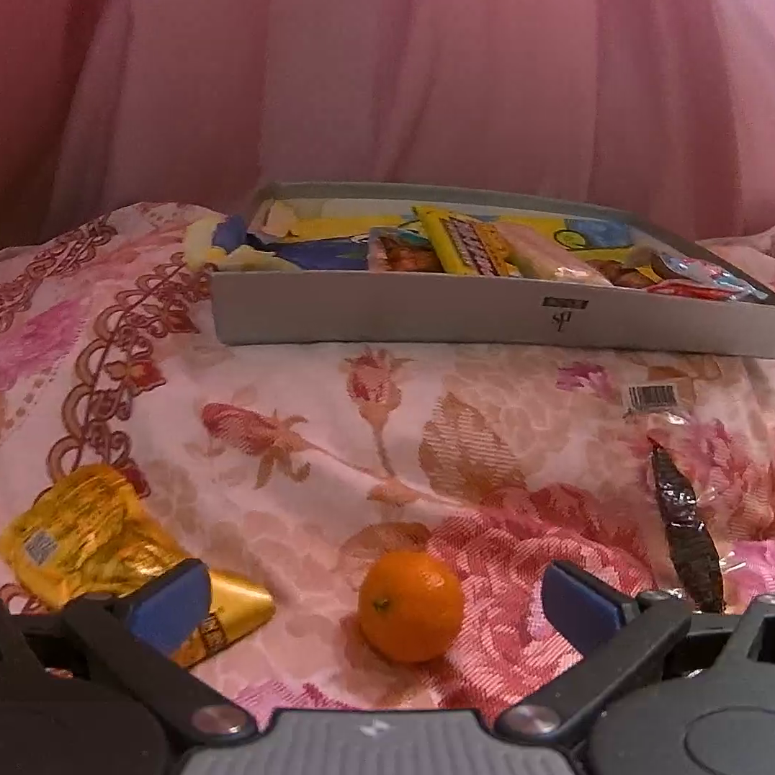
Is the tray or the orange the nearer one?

the orange

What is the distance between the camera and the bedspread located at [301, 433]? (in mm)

218 mm

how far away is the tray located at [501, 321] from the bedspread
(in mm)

108 mm

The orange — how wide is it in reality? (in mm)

37 mm

